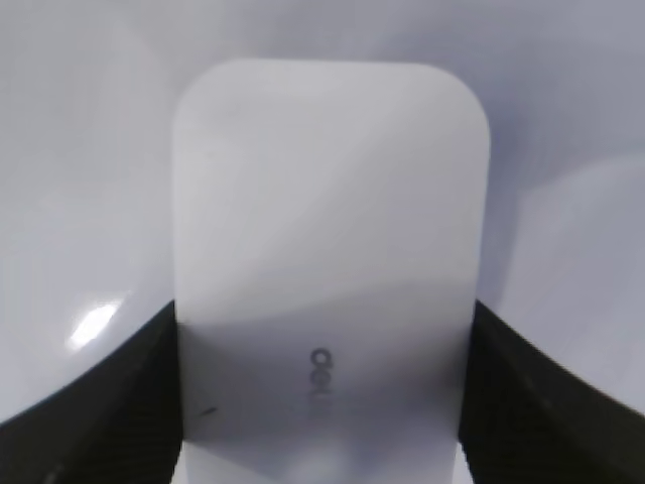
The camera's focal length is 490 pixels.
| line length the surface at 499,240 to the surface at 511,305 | 27 mm |
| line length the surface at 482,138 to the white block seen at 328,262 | 39 mm |
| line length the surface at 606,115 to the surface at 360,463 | 138 mm |
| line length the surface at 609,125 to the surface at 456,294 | 109 mm |
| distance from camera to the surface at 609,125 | 170 mm |
